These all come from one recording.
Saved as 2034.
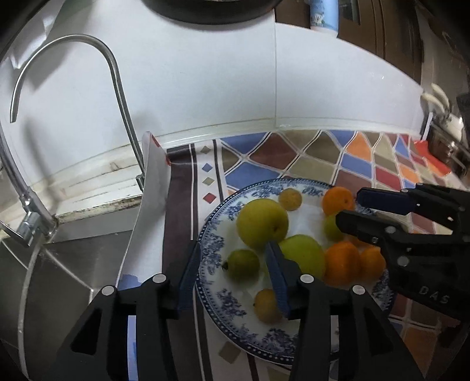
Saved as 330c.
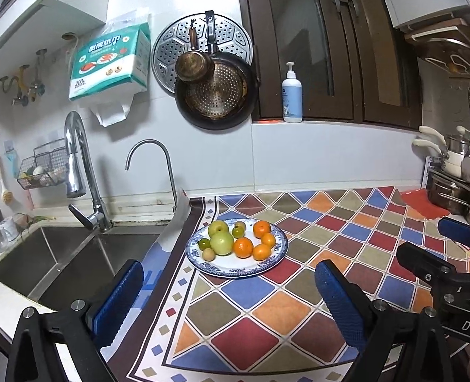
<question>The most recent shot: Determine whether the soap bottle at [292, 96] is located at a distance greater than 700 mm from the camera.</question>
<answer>Nope</answer>
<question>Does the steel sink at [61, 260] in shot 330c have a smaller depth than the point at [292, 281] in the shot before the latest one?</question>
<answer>Nope</answer>
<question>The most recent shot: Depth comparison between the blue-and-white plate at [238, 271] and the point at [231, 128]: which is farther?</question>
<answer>The point at [231, 128]</answer>
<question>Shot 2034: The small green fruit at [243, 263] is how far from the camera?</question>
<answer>144 mm</answer>
